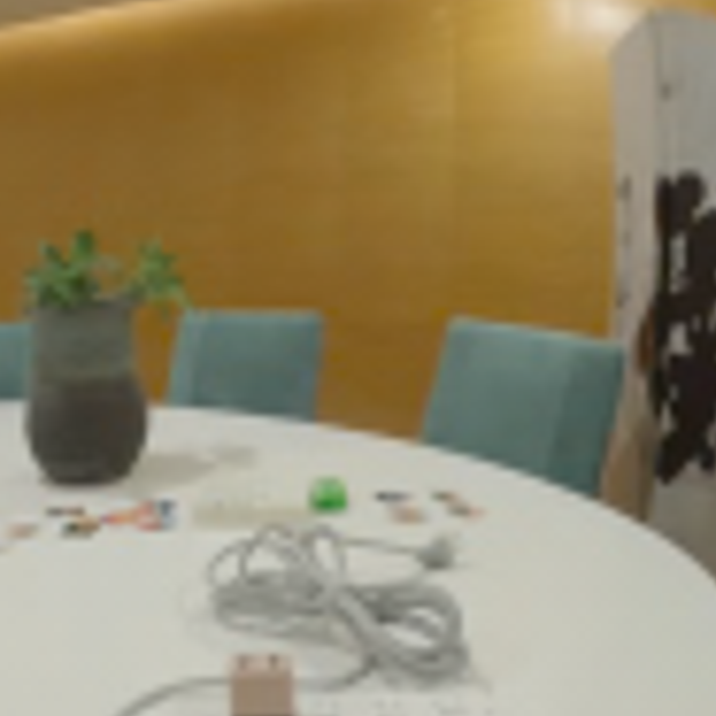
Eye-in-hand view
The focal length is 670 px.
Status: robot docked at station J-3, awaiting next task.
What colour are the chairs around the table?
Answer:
The chairs are teal.
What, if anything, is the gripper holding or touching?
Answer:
No gripper can be seen in the photo, and nothing appears to be held.
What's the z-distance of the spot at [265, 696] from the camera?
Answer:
0.357 m
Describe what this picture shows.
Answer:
A round white table holds a vase with a green plant, a coiled cable and some small items, with chairs and a wood-toned wall behind it.
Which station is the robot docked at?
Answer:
The robot is docked at station J-3.
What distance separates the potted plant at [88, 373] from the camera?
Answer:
0.944 m
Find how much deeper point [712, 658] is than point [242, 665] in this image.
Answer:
0.146 m
